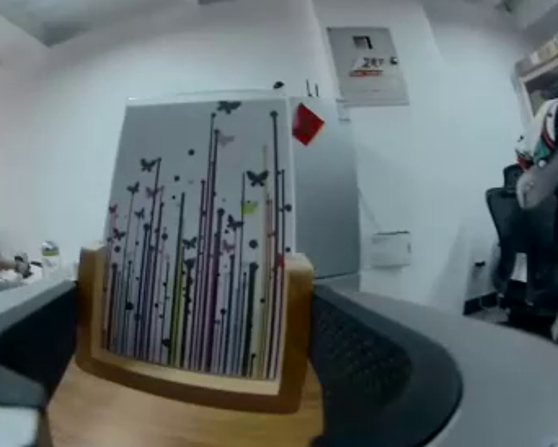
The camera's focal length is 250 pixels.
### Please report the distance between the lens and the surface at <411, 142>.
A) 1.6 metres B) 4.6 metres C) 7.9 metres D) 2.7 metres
A

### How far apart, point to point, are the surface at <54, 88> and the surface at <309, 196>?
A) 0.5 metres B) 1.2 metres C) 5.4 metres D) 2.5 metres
D

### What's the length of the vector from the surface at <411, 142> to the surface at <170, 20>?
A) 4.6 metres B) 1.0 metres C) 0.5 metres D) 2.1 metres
D

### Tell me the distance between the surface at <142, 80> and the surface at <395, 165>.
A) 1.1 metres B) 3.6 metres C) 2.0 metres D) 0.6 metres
C

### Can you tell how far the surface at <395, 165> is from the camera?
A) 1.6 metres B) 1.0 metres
A

